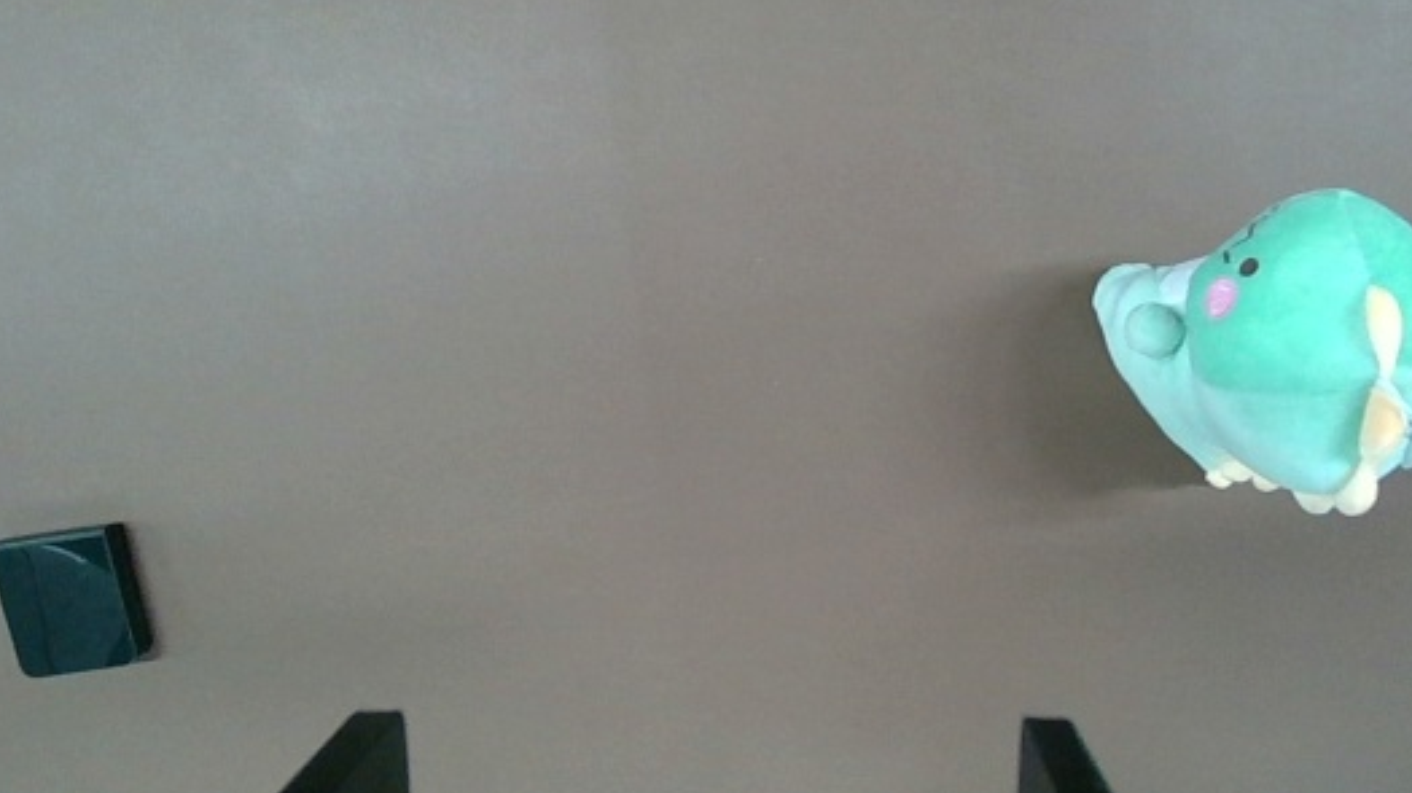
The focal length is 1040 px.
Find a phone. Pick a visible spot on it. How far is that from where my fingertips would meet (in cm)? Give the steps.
Where the fingertips would meet: pixel (723, 743), depth ≈ 16.4 cm
Phone: pixel (68, 600), depth ≈ 60.3 cm
Ahead = object depth - fingertip depth = 60.3 - 16.4 = 43.9 cm
Right of the fingertips ≈ -41.2 cm
Down from the fingertips ≈ 7.9 cm
Total distance = sqrt(ahead^2 + right^2 + down^2) = sqrt(43.9^2 + (-41.2)^2 + 7.9^2) = 60.7 cm
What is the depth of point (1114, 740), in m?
0.616
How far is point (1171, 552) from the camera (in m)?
0.597
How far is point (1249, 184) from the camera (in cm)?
56.4
